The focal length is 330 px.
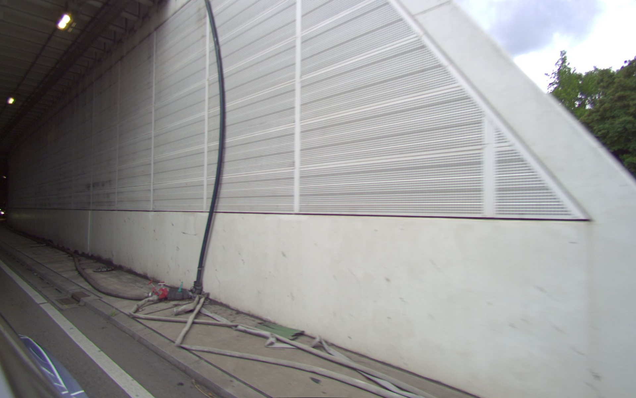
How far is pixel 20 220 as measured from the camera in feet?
57.2

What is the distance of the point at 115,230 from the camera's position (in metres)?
7.69

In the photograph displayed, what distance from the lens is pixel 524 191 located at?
227cm

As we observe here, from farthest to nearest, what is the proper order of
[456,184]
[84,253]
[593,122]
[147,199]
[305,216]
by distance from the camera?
[84,253], [147,199], [305,216], [456,184], [593,122]

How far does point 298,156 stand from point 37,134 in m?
16.6

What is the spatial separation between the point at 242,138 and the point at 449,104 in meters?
2.72

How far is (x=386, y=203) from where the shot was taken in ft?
9.76

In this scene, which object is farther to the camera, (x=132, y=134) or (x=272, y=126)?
(x=132, y=134)

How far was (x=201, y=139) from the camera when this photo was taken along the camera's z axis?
5.09m

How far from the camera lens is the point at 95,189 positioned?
8.75m

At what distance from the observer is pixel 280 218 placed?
3.89 m

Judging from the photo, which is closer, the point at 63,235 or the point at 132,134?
the point at 132,134

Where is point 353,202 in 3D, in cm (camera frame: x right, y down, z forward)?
(39, 5, 319)

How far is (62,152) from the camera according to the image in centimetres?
1132

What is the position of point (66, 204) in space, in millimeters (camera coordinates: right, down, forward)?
(-7999, 216, 10725)

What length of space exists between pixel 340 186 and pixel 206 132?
2724 mm

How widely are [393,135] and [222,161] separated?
106 inches

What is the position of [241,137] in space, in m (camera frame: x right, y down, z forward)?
(-0.96, -0.79, 4.42)

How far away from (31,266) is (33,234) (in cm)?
909

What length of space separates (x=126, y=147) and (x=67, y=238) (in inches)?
218

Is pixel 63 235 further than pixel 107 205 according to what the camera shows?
Yes

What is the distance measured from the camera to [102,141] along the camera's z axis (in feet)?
27.8

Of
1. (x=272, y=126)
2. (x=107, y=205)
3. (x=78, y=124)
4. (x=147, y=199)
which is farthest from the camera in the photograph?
(x=78, y=124)
